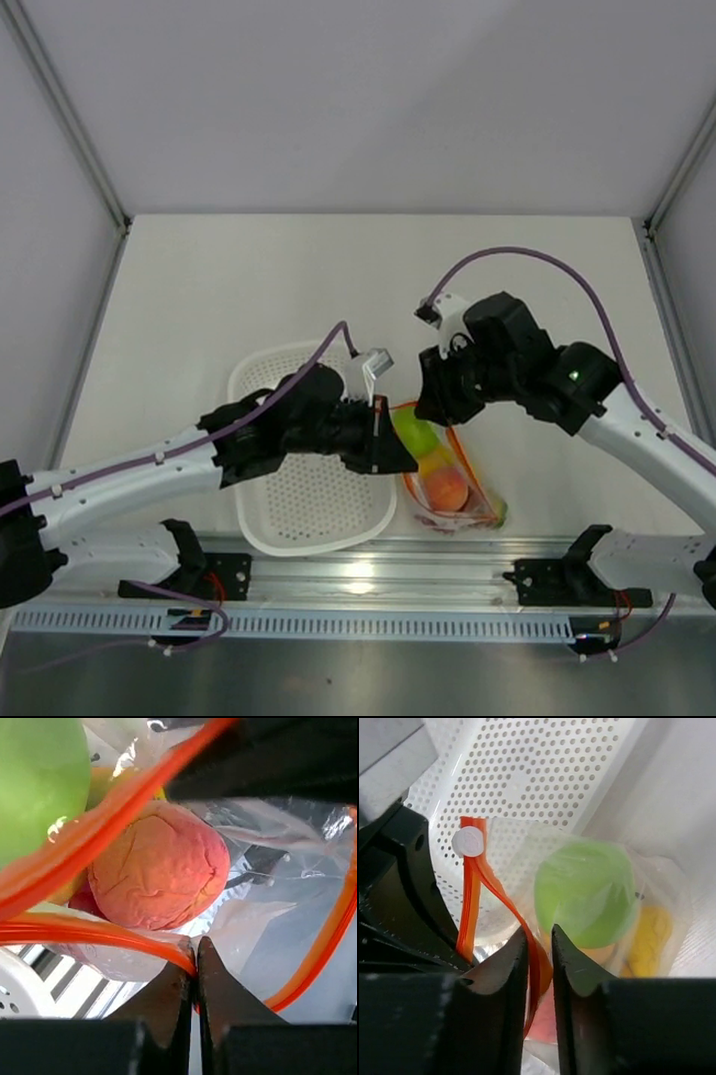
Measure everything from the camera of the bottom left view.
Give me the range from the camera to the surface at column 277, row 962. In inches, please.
21.0 inches
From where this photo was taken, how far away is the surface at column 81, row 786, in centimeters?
14.7 centimeters
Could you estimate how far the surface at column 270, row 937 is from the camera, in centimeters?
52.1 centimeters
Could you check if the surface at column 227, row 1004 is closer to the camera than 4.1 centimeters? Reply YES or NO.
NO
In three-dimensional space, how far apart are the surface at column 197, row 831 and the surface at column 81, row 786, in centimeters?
6.3 centimeters
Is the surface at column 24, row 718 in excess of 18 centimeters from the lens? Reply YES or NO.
NO
